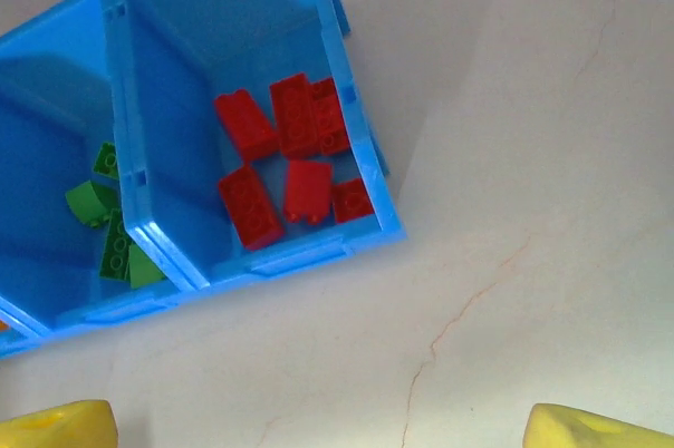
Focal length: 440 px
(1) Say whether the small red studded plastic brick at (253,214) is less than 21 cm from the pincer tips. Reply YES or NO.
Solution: NO
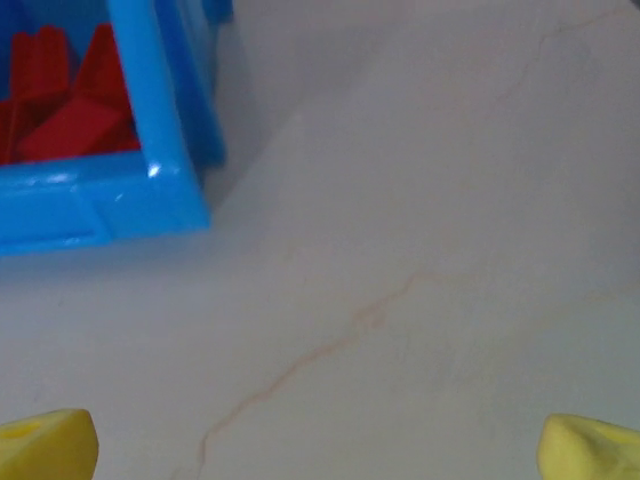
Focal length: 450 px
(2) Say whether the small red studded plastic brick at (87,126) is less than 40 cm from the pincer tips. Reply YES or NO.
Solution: YES
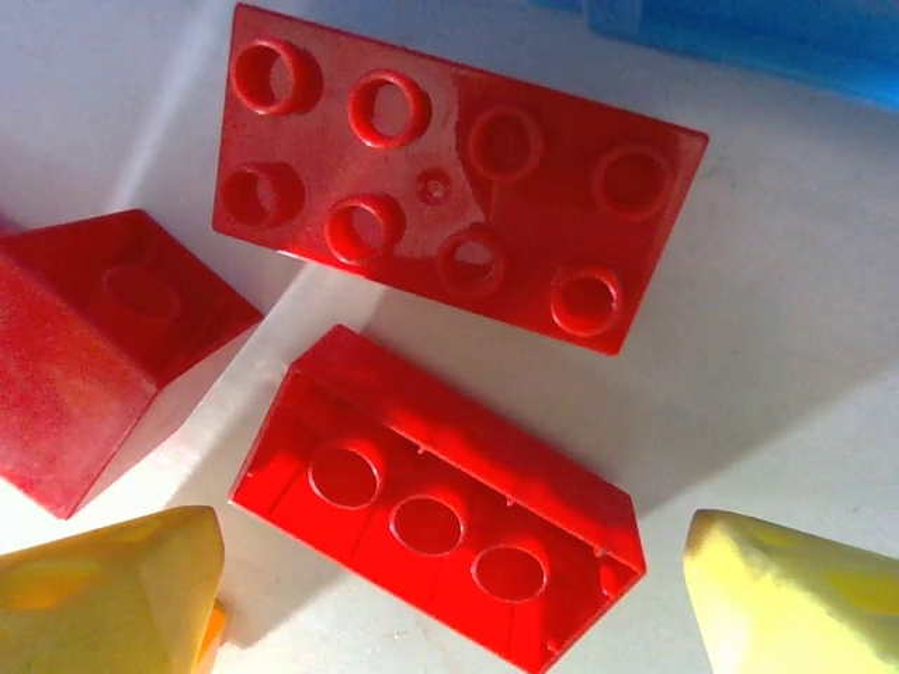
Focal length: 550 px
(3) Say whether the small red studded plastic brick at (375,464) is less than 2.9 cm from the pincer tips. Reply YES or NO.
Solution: YES
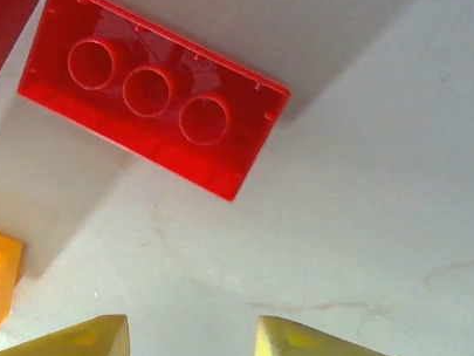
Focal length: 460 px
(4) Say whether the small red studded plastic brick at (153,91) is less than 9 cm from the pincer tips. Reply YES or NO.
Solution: YES
